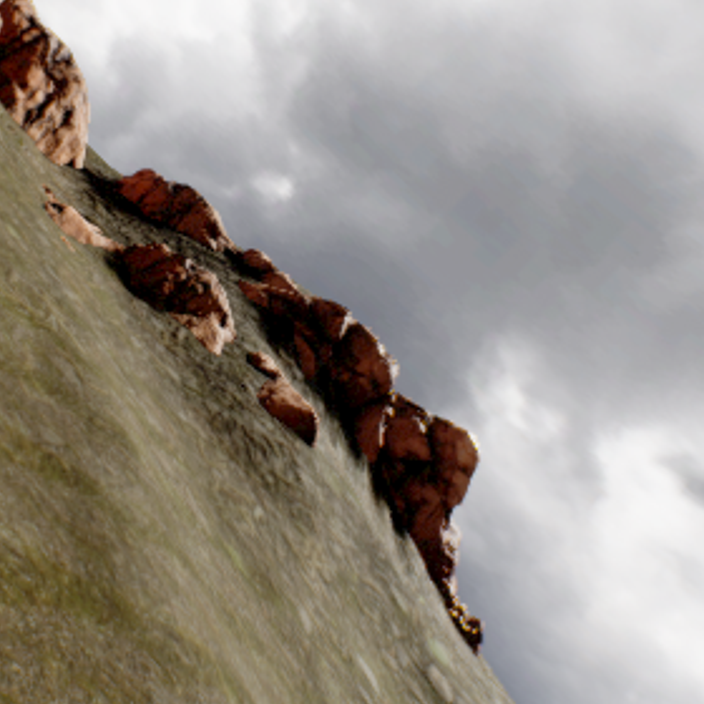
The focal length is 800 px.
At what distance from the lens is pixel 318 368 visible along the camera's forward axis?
41.8 m

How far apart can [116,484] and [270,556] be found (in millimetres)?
8915

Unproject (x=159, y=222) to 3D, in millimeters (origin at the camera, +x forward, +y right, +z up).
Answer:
(45820, -11509, 7742)

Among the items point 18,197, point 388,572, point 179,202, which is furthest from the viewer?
point 179,202

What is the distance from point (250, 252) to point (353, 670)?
2875cm

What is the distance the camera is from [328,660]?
22.1 m

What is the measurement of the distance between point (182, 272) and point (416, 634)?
1705 centimetres

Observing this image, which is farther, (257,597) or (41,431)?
(257,597)

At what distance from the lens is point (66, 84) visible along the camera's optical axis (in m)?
41.1

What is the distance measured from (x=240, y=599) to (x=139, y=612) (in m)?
6.48

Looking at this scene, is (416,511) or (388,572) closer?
(388,572)

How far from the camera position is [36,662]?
30.1 ft

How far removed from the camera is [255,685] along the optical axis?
15060mm

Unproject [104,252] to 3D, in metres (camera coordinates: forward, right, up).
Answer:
(33.89, -10.97, 4.41)

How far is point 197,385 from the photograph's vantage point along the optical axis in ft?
96.9

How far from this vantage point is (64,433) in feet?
49.4

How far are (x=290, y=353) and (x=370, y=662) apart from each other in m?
18.1

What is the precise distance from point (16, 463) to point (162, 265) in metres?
23.7

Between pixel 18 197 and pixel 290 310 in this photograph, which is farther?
pixel 290 310

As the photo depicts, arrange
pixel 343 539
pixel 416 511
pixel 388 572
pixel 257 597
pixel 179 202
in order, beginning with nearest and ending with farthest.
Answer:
pixel 257 597 → pixel 343 539 → pixel 388 572 → pixel 179 202 → pixel 416 511

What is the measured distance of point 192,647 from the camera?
12.7 meters

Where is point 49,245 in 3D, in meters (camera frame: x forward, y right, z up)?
(26.17, -10.45, 3.68)

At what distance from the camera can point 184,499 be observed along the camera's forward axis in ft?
65.0
